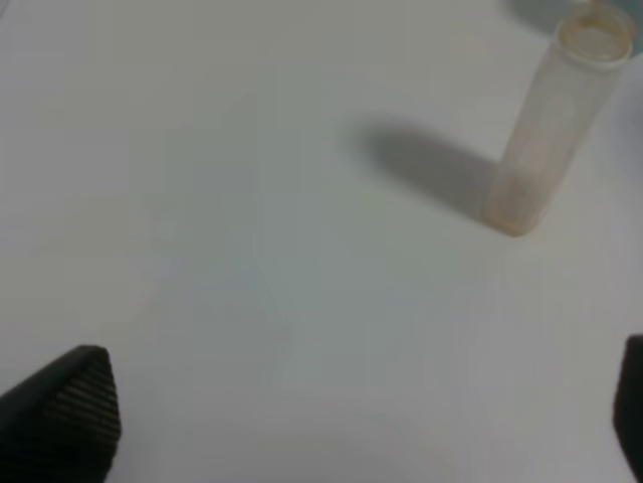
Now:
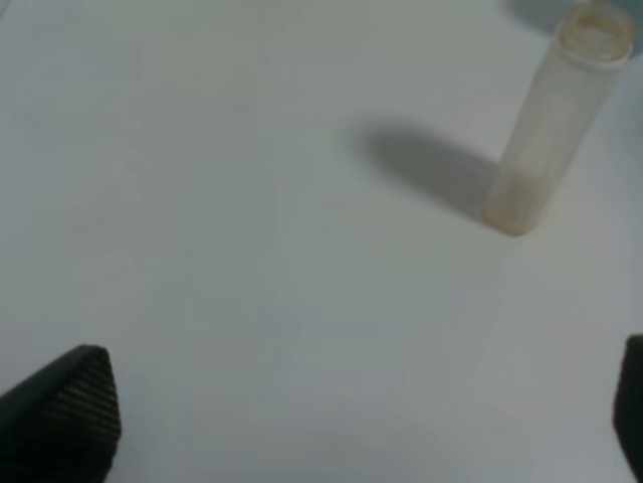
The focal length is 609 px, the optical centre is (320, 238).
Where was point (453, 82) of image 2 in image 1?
[453, 81]
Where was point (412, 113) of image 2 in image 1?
[411, 113]
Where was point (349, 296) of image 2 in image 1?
[348, 296]
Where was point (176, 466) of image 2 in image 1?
[175, 467]
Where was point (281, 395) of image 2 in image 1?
[281, 396]
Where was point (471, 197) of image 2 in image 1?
[471, 197]
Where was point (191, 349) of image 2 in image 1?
[190, 350]
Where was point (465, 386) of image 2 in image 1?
[465, 387]
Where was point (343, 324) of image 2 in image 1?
[342, 325]
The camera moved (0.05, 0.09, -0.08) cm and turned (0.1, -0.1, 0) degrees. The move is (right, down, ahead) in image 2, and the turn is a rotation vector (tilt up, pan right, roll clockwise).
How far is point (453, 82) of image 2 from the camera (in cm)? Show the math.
Same point in image 1: (453, 81)
Lens distortion: small
With the camera's turn undone = (453, 81) rotated by (-0.1, 0.1, 0) degrees = (454, 82)
Disparity in x = 454 - 453 = 1 px, too small to triangulate
Depth by eye ~ 45.7 cm
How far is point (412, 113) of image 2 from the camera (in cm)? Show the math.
Same point in image 1: (411, 113)
Lens distortion: small
With the camera's turn undone = (411, 113) rotated by (-0.1, 0.1, 0) degrees = (412, 114)
Disparity in y = 114 - 113 = 1 px, too small to triangulate
Depth by eye ~ 44.0 cm
